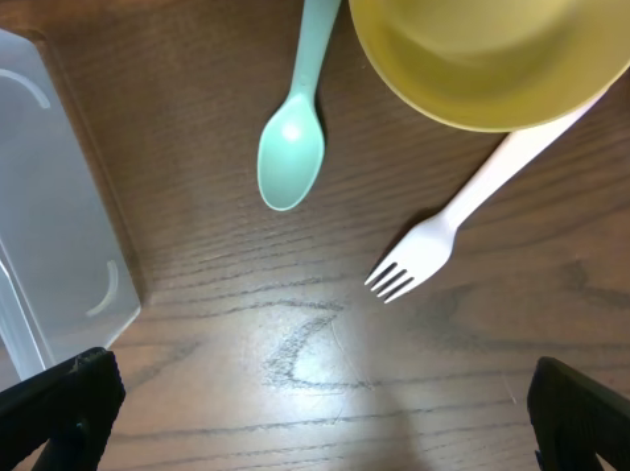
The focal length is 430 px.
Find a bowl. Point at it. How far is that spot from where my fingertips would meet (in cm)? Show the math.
Where the fingertips would meet: at (317, 389), depth: about 9.5 cm
Bowl: at (497, 62), depth: about 20.5 cm
Forward = object depth - fingertip depth = 20.5 - 9.5 = 11.0 cm
Right of the fingertips: about 8.6 cm
Down from the fingertips: about -11.6 cm
Total distance = sqrt(forward^2 + right^2 + down^2) = sqrt(11.0^2 + 8.6^2 + (-11.6)^2) = 18.2 cm
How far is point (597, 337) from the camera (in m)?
0.235
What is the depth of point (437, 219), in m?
0.222
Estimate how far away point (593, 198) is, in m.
0.218
